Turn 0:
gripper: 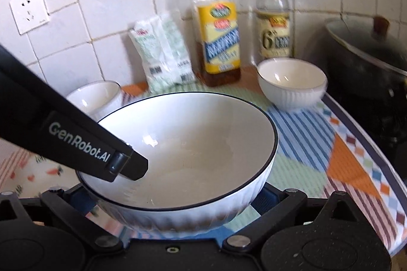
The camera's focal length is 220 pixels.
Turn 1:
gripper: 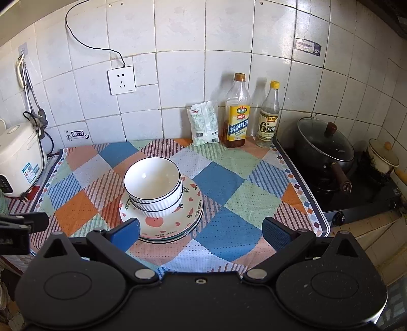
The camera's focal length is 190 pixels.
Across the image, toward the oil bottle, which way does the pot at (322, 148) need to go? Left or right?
Left.
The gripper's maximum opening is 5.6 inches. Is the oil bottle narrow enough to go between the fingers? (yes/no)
Yes.
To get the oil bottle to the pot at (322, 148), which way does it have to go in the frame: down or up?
Down.
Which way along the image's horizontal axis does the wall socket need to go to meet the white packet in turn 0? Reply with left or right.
Right.
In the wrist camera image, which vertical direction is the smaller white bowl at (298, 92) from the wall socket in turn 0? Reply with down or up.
Down.
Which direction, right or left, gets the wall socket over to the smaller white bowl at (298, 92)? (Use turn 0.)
Right.
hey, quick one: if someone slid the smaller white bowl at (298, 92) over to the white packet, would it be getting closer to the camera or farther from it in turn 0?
Farther.
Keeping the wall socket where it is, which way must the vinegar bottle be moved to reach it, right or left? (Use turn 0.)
Left.
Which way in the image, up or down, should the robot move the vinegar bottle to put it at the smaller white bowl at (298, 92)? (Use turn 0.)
Down.
